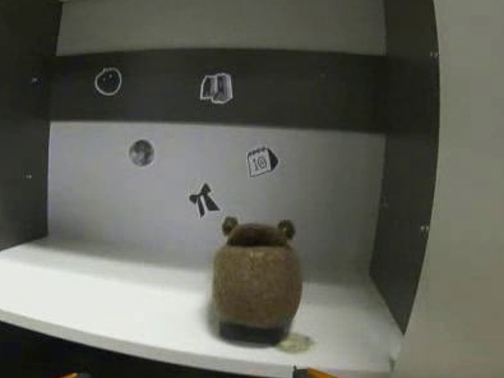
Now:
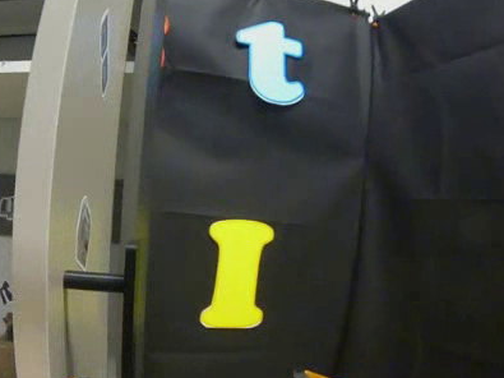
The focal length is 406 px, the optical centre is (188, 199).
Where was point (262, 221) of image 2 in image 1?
hidden
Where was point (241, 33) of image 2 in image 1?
out of view
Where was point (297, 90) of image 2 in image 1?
out of view
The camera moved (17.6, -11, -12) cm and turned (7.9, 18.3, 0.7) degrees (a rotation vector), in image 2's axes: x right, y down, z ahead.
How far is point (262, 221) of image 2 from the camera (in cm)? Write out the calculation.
Match in image 1: hidden, so can't triangulate
Depth by eye ≈ 99.0 cm
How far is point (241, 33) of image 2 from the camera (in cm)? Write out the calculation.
Match in image 1: out of view, so can't triangulate
Depth by eye ≈ 100.4 cm
